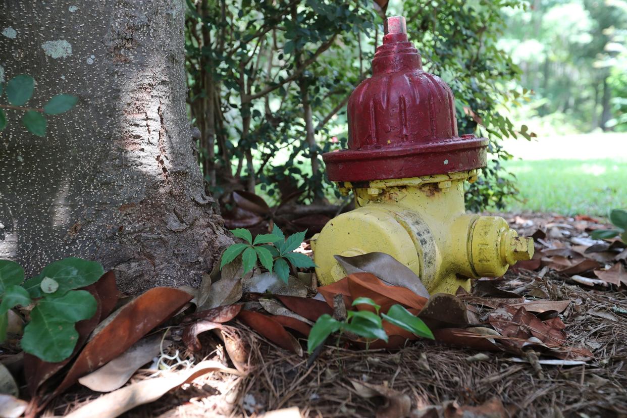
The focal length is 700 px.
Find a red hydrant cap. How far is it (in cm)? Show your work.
Position in the image: (402, 120)
Endpoints: (394, 16), (407, 176)
Apparent span = sqrt((407 - 394)^2 + (176 - 16)^2) = 161 px
Real span ≈ 23.6 cm
Distance from the camera = focal length * real span / apparent span = 700 * 23.6 / 161 = 102.6 cm
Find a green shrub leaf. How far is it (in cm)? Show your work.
Position in the image: (49, 337)
Endpoints: (24, 327), (73, 347)
Apparent span = sqrt((73 - 24)^2 + (347 - 327)^2) = 53 px
Real span ≈ 5.7 cm
Distance from the camera = focal length * real span / apparent span = 700 * 5.7 / 53 = 75.3 cm
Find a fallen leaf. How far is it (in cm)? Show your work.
Position in the image: (124, 329)
Endpoints: (52, 395), (177, 290)
Apparent span = sqrt((177 - 52)^2 + (395 - 290)^2) = 163 px
Real span ≈ 18.8 cm
Distance from the camera = focal length * real span / apparent span = 700 * 18.8 / 163 = 80.7 cm
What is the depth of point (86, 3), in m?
0.923
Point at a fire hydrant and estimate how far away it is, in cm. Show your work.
Position in the image: (412, 179)
Endpoints: (387, 20), (443, 291)
Apparent span = sqrt((443 - 387)^2 + (291 - 20)^2) = 277 px
Real span ≈ 40.6 cm
Distance from the camera = focal length * real span / apparent span = 700 * 40.6 / 277 = 102.6 cm
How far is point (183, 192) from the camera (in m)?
1.007
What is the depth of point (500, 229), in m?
1.041
